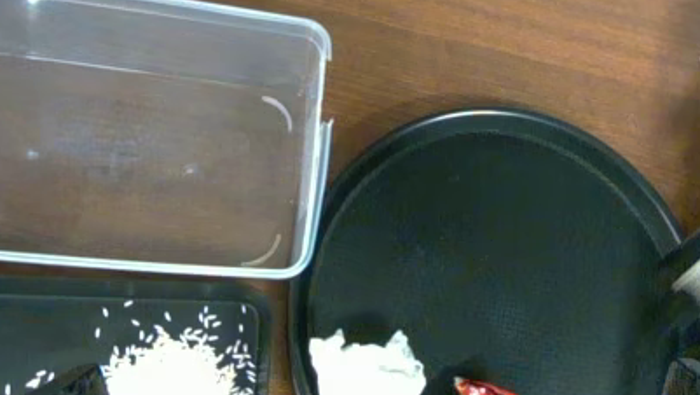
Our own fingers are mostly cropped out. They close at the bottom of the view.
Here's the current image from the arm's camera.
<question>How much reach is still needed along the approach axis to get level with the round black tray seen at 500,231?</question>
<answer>Approximately 36.5 cm</answer>
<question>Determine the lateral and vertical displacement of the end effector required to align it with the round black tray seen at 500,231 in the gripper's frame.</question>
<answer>Right by 9.2 cm, then down by 18.1 cm</answer>
